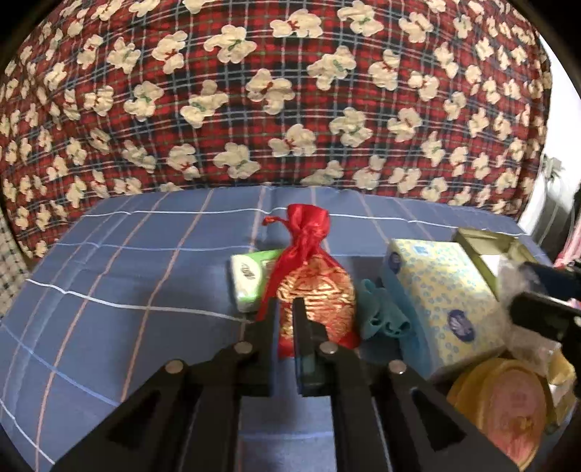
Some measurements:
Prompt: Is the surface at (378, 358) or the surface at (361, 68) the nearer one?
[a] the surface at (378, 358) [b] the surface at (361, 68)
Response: [a] the surface at (378, 358)

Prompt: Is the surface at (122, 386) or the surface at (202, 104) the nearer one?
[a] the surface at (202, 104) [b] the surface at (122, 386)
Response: [b] the surface at (122, 386)

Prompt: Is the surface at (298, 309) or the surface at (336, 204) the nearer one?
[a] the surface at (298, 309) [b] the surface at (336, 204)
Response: [a] the surface at (298, 309)

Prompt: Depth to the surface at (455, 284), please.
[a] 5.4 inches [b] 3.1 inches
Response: [a] 5.4 inches

